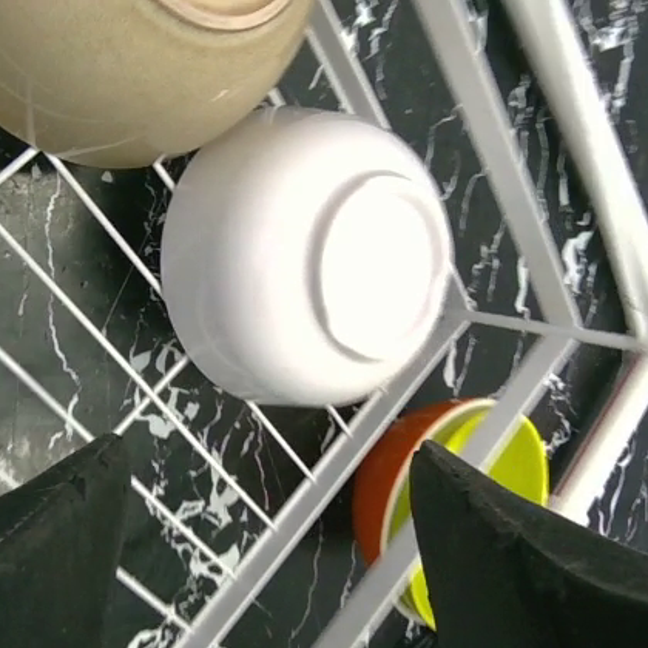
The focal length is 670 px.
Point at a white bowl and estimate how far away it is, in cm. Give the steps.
Position in the image: (306, 229)
Edges: (307, 110), (307, 405)
Size in pixels = 405 - 110 = 295 px
Physical size: about 9.5 cm
Depth = focal length * physical size / size in pixels = 670 * 9.5 / 295 = 21.6 cm
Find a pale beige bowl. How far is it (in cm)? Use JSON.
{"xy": [114, 77], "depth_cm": 15.9}
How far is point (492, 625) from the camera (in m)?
0.093
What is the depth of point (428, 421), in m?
0.317
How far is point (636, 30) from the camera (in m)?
0.435
